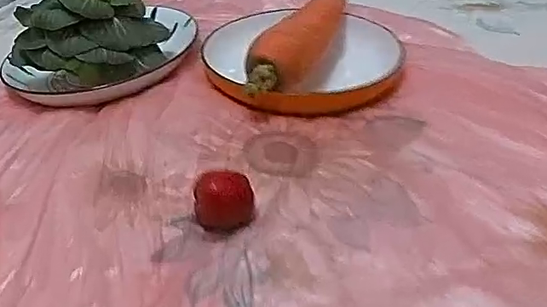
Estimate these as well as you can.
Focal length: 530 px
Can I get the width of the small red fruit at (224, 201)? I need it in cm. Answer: 3 cm.
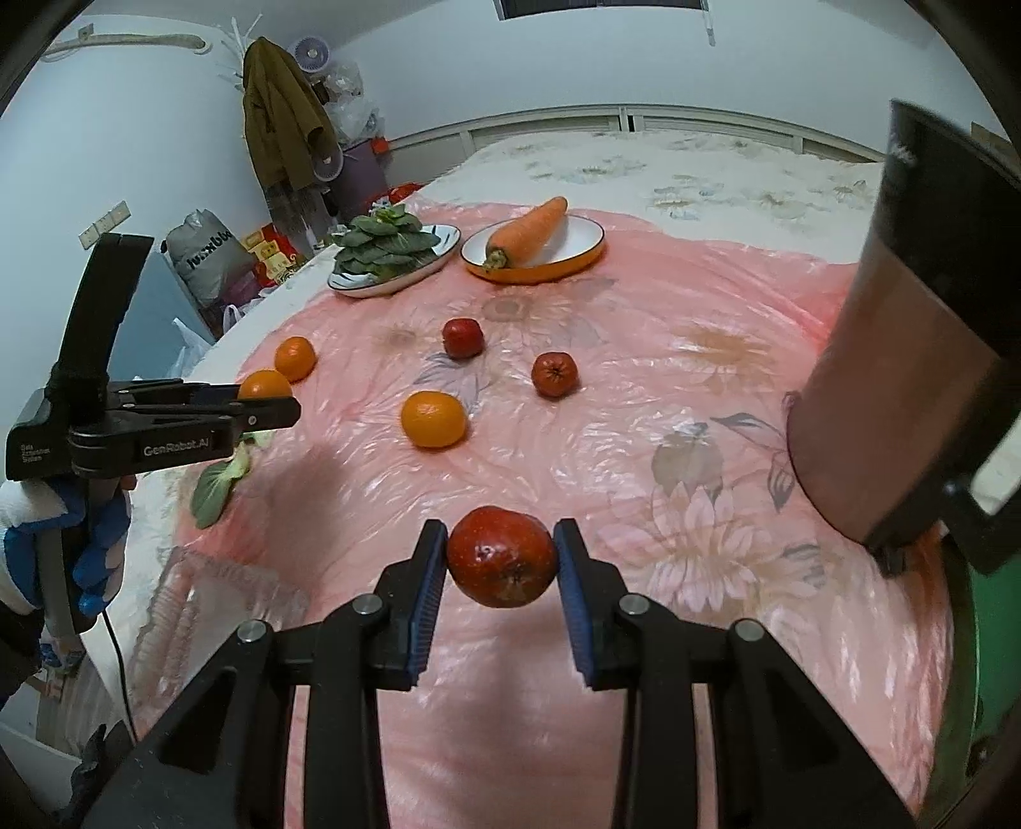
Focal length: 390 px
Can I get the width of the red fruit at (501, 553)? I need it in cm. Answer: 3 cm.
